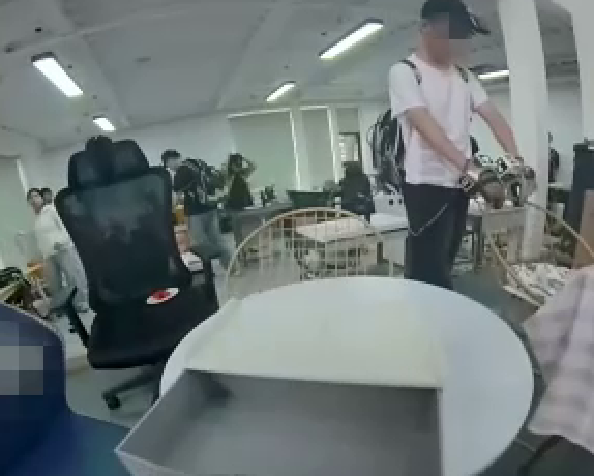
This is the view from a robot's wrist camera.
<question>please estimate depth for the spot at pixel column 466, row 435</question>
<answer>approx. 23.4 cm</answer>
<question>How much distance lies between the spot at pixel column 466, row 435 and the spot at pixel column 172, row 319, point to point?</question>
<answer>approx. 104.0 cm</answer>
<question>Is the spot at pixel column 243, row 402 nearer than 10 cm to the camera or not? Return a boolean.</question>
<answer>false</answer>
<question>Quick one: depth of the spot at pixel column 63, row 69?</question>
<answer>approx. 247.8 cm</answer>
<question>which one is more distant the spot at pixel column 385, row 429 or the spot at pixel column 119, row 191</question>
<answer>the spot at pixel column 119, row 191</answer>
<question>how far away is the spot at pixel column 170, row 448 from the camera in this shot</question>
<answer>approx. 22.5 cm</answer>
